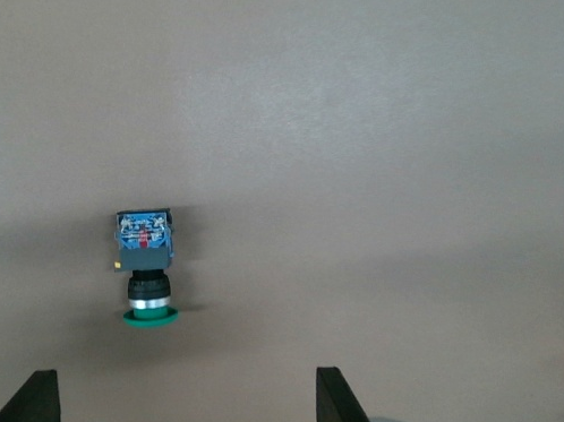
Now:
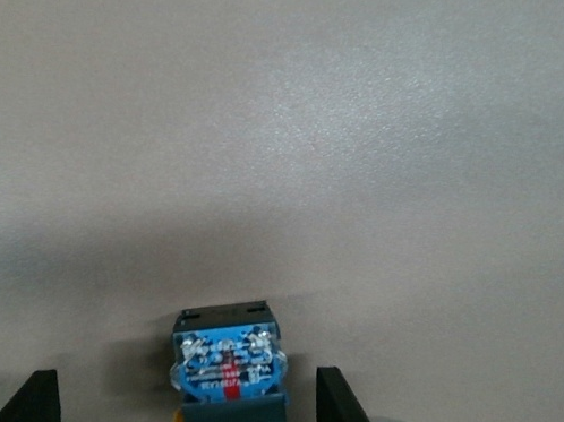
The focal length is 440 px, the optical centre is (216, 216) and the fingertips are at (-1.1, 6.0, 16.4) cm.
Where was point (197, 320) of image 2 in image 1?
[128, 211]
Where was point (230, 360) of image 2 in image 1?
[143, 229]
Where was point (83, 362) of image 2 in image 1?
[57, 225]
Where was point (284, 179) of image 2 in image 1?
[184, 144]
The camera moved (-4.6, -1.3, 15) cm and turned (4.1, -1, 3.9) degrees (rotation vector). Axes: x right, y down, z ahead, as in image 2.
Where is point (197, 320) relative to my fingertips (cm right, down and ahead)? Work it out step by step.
Same point in image 1: (128, 211)
Lens distortion: small
Without the rotation = (128, 211) rotated by (-4.1, 1, -3.9) degrees = (137, 248)
Parallax in y = 248 - 320 = -72 px
Pixels from centre = 248 - 216 = 32 px
Depth = (focal length * move down - pixels from centre * move ahead) / parallax = (440 * (-1.3) - 32 * 15) / (-72) = (-572 - 480) / (-72) = -1052 / (-72) = 14.6 cm
Right of the camera = (x - centre x) * depth / focal length = (197 - 216) * 14.6 / 440 = -0.6 cm
Down from the camera = (y - centre y) * depth / focal length = (320 - 216) * 14.6 / 440 = 3.5 cm
From the fingertips = (right, down, depth) - fingertips = (-0.6, 3.5, 14.6) - (-1.1, 6.0, 16.4) = (0.5, -2.5, -1.8) cm
Between the fingers? no
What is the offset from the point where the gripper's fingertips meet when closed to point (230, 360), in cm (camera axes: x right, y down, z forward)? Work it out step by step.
Same point in image 1: (143, 229)
Lens distortion: small
Without the rotation = (143, 229) rotated by (-4.1, 1, -3.9) degrees = (153, 265)
Parallax in y = 265 - 360 = -95 px
Pixels from centre = 265 - 216 = 49 px
Depth = (focal length * move down - pixels from centre * move ahead) / parallax = (440 * (-1.3) - 49 * 15) / (-95) = (-572 - 735) / (-95) = -1307 / (-95) = 13.8 cm
Right of the camera = (x - centre x) * depth / focal length = (230 - 216) * 13.8 / 440 = 0.4 cm
Down from the camera = (y - centre y) * depth / focal length = (360 - 216) * 13.8 / 440 = 4.5 cm
From the fingertips = (right, down, depth) - fingertips = (0.4, 4.5, 13.8) - (-1.1, 6.0, 16.4) = (1.5, -1.5, -2.6) cm
Between the fingers? maybe
